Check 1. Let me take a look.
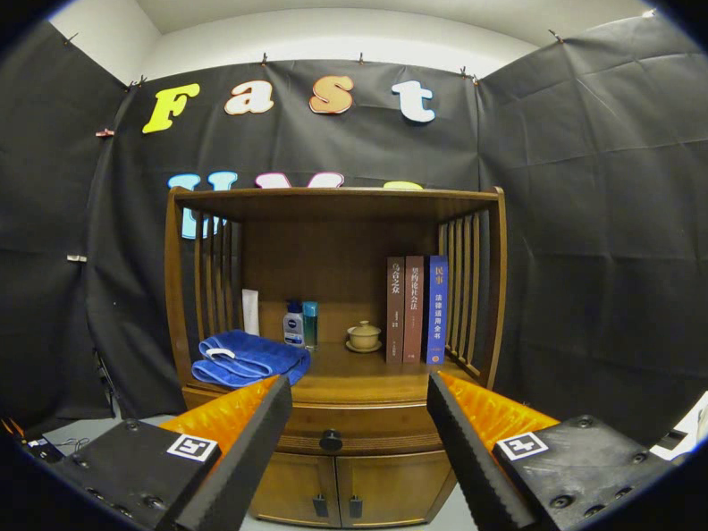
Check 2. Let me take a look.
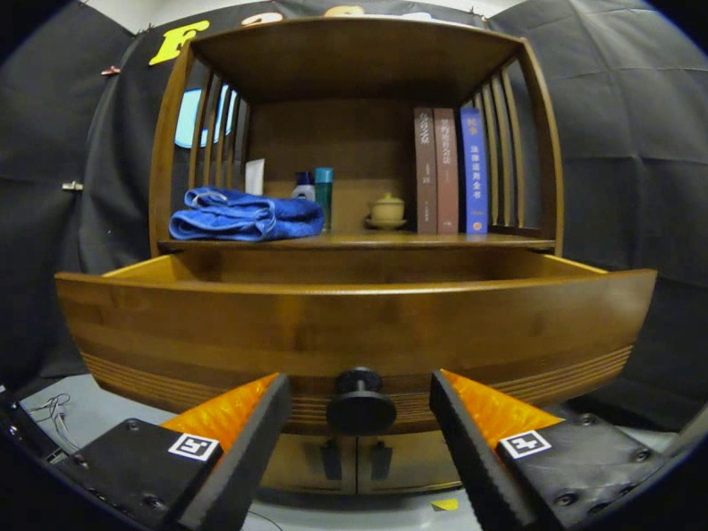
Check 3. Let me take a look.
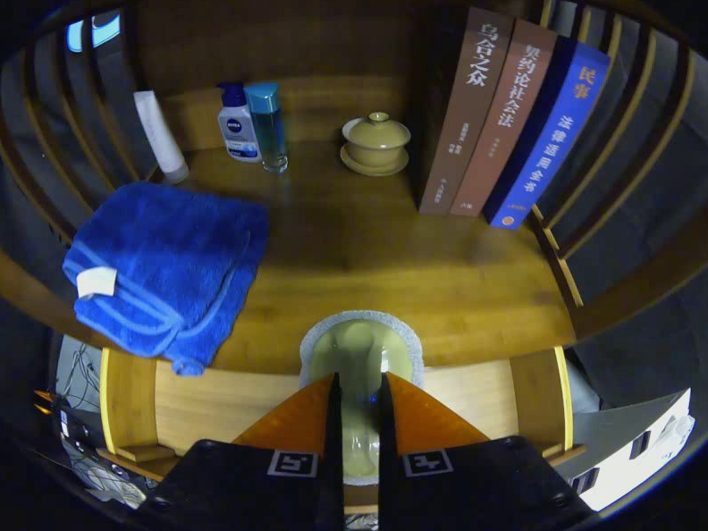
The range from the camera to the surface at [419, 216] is 32.1 cm.
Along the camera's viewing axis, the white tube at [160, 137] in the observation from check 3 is 27.4 cm out.
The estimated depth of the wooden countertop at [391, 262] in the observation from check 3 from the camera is 28.6 cm.
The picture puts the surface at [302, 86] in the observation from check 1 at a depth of 112.1 cm.
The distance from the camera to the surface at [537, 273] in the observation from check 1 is 89.3 cm.
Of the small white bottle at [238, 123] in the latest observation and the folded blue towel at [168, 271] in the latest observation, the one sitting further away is the small white bottle.
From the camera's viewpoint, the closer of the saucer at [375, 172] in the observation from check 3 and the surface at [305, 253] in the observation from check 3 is the surface at [305, 253] in the observation from check 3.
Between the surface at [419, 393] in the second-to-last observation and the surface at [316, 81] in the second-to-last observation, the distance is 63.9 cm.
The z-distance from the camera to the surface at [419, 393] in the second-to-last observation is 17.2 cm.
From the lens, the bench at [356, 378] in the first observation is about 52.7 cm away.
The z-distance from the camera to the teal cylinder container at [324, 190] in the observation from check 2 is 57.3 cm.
